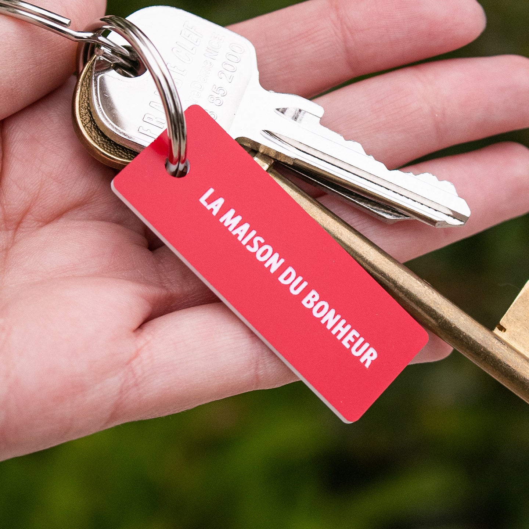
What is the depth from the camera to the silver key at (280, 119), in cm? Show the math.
Edge pixels: (94, 102), (467, 203)
Real span across the view ~ 6.5 cm
Span in the image = sqrt((467 - 94)**2 + (203 - 102)**2) = 386 px
Focal length ~ 1760 px
Distance from the camera = focal length * real span / span in the image = 1760 * 6.5 / 386 = 29.6 cm
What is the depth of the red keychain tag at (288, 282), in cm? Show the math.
Edge pixels: (153, 141), (392, 381)
Real span across the view ~ 5.5 cm
Span in the image = sqrt((392 - 153)**2 + (381 - 141)**2) = 339 px
Distance from the camera = focal length * real span / span in the image = 1760 * 5.5 / 339 = 28.6 cm
